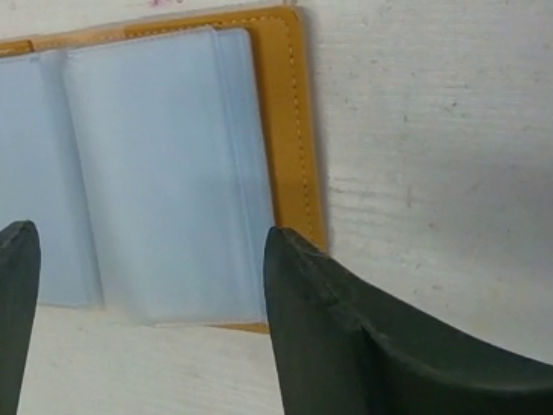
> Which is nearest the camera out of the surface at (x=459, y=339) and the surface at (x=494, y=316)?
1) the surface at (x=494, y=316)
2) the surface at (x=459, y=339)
2)
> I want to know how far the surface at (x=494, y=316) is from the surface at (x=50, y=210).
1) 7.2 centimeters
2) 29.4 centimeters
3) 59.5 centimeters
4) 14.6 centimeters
4)
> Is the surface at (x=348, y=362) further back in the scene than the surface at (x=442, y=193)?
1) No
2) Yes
1)
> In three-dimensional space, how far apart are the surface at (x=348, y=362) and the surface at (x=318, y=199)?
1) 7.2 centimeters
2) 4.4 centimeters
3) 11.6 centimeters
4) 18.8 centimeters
3)
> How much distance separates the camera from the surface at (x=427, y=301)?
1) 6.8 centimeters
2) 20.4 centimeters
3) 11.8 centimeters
2)
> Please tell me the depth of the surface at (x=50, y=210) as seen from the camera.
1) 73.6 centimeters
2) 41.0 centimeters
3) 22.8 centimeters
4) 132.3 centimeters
3)
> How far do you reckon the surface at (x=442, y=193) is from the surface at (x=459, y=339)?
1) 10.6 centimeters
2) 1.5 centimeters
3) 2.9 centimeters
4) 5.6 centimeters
1)
